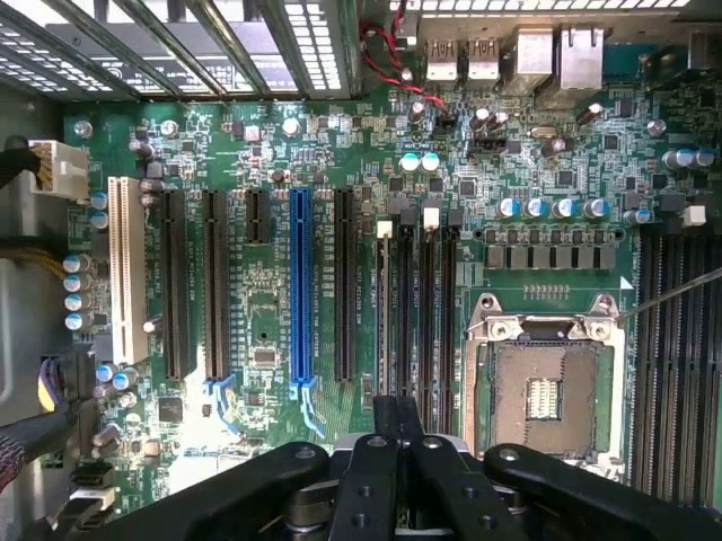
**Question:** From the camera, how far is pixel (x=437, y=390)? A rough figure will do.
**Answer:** About 21 centimeters

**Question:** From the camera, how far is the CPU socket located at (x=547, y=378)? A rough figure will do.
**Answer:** About 21 centimeters

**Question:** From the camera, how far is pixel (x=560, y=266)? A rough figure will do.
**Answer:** About 20 centimeters

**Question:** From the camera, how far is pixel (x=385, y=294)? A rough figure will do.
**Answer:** About 21 centimeters

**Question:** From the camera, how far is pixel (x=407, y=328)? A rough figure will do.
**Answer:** About 21 centimeters

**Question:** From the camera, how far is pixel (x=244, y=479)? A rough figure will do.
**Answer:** About 9 centimeters

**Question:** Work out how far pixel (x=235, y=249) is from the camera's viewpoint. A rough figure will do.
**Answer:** About 21 centimeters

